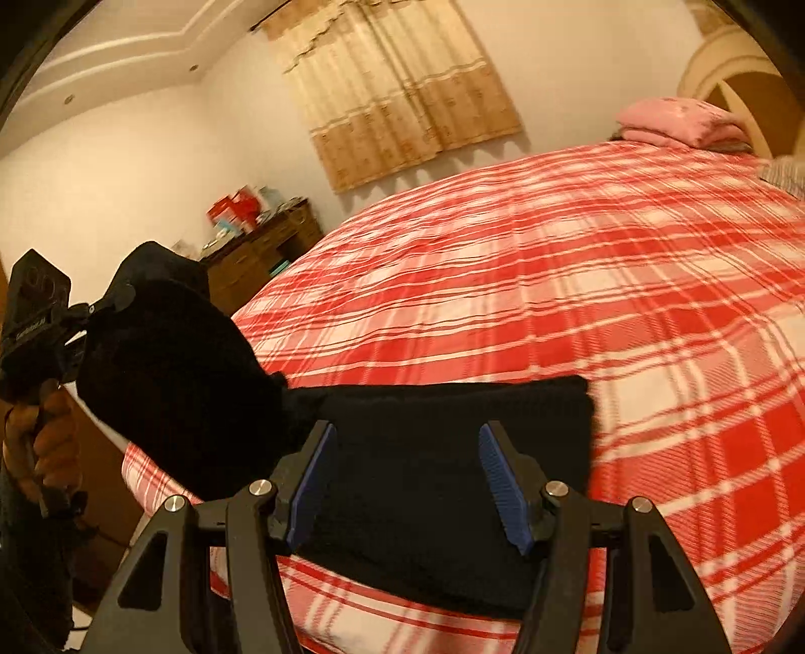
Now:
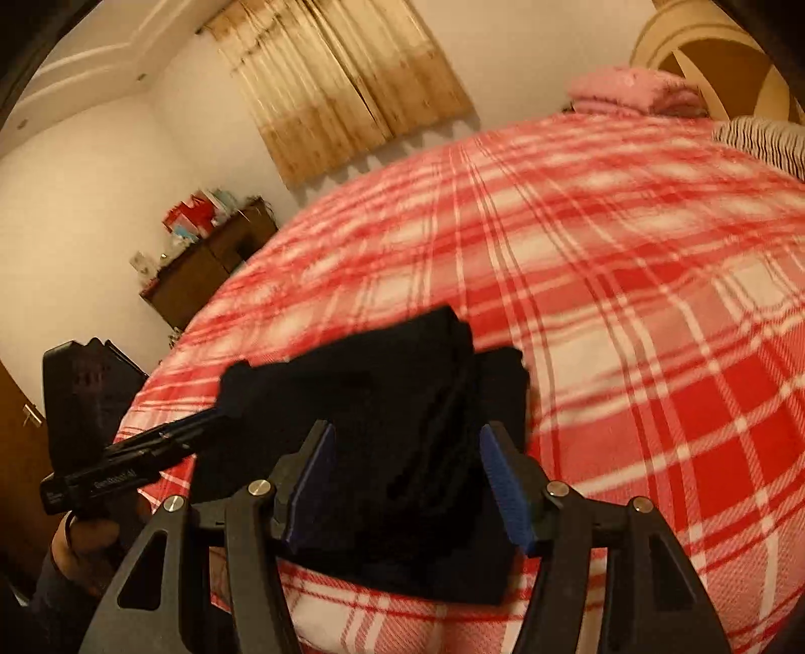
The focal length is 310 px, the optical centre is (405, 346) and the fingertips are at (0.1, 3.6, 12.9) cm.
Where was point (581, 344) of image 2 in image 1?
[643, 381]
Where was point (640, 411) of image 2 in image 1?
[692, 447]
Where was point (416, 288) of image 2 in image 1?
[479, 308]
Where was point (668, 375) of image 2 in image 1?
[717, 415]
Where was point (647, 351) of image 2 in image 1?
[700, 392]
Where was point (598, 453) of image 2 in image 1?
[652, 484]
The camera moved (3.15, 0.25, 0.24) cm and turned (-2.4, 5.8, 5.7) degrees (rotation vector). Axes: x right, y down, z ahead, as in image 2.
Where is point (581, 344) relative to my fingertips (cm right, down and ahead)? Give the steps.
Match in image 1: (643, 381)
Lens distortion: too large to triangulate
Depth by eye ~ 18.2 cm
Right of the camera ~ 11.7 cm
Down from the camera ~ -0.1 cm
Offset = (right, down, depth) - fingertips = (11.7, -0.1, 18.2) - (0.1, 3.6, 12.9) = (11.6, -3.7, 5.3) cm
Is that point where the fingertips would close? no
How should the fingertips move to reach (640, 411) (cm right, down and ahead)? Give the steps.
Match in image 1: (692, 447)
Lens distortion: too large to triangulate
Depth by eye ~ 12.9 cm
Right of the camera ~ 12.7 cm
Down from the camera ~ 3.5 cm
Offset = (right, down, depth) - fingertips = (12.7, 3.5, 12.9) - (0.1, 3.6, 12.9) = (12.6, -0.1, 0.0) cm
Is that point where the fingertips would close? no
